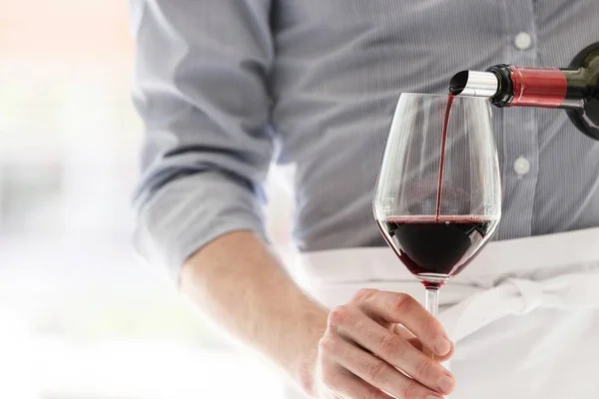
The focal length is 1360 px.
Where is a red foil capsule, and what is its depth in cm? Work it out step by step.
Position in the image: (538, 87)
Endpoints: (513, 86), (566, 88)
Size in the image = √((566 − 513)² + (88 − 86)²) = 53 px
Real size ≈ 3.7 cm
Depth = focal length × real size ÷ size in the image = 1360 × 3.7 ÷ 53 = 94.9 cm
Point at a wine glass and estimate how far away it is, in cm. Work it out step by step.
Position in the image: (438, 187)
Endpoints: (430, 312), (444, 97)
Size in the image = √((444 − 430)² + (312 − 97)²) = 215 px
Real size ≈ 15.1 cm
Depth = focal length × real size ÷ size in the image = 1360 × 15.1 ÷ 215 = 95.5 cm
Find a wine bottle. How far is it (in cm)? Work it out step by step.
Position in the image: (541, 88)
Endpoints: (449, 82), (597, 92)
Size in the image = √((597 − 449)² + (92 − 82)²) = 148 px
Real size ≈ 10.5 cm
Depth = focal length × real size ÷ size in the image = 1360 × 10.5 ÷ 148 = 96.5 cm
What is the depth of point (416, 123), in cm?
95.0
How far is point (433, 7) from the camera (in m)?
1.22
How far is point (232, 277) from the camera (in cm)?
120.5
